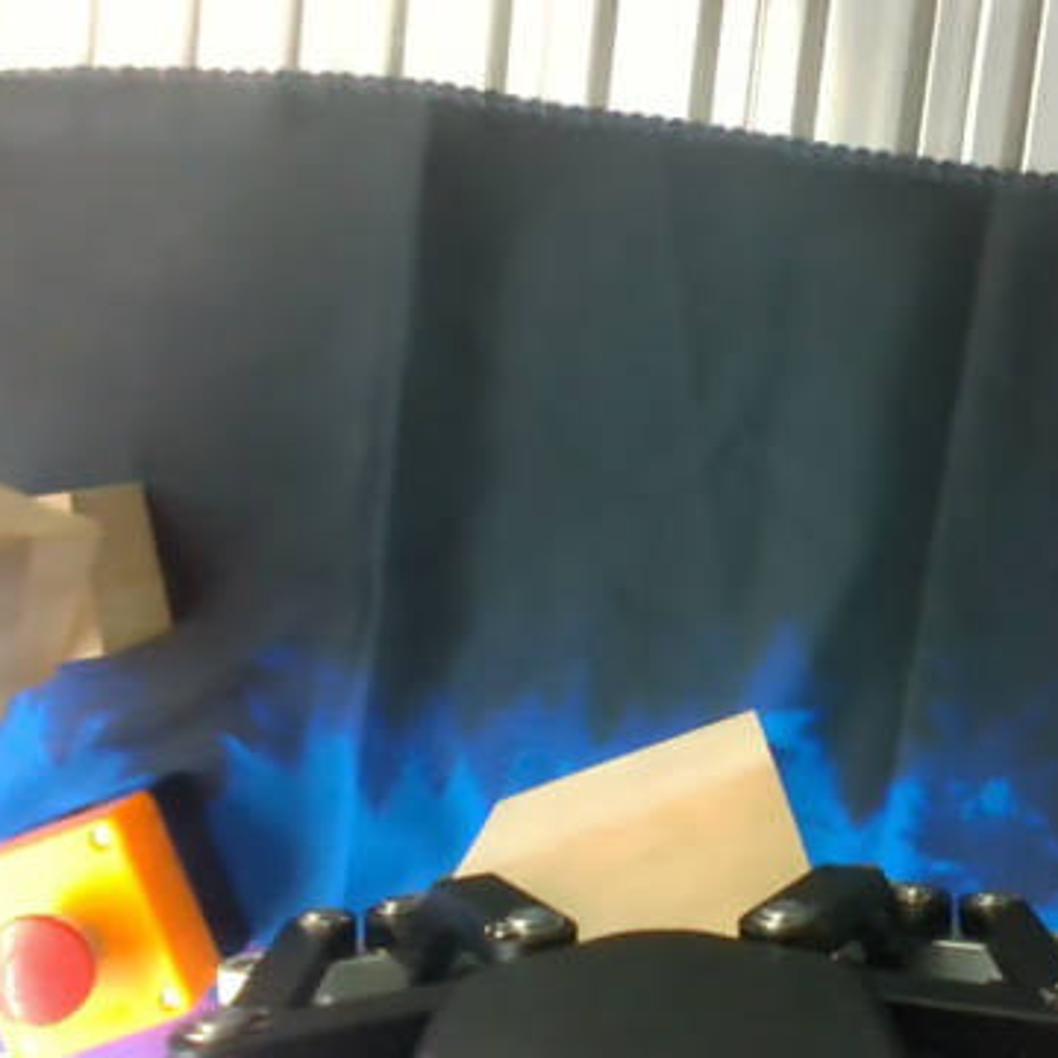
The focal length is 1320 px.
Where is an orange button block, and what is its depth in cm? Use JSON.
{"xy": [74, 897], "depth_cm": 47.6}
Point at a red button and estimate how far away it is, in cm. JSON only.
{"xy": [36, 956], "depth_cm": 45.7}
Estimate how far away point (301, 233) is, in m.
0.516
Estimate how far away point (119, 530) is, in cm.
50.5
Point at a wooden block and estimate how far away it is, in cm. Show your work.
Position in the image: (121, 618)
Opposite edges: (92, 488), (120, 647)
Size in pixels = √((120 − 92)² + (647 − 488)²) = 161 px
True size ≈ 6.0 cm
Distance from the camera = focal length × true size / size in pixels = 1320 × 6.0 / 161 = 49.2 cm
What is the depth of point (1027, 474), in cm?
51.6
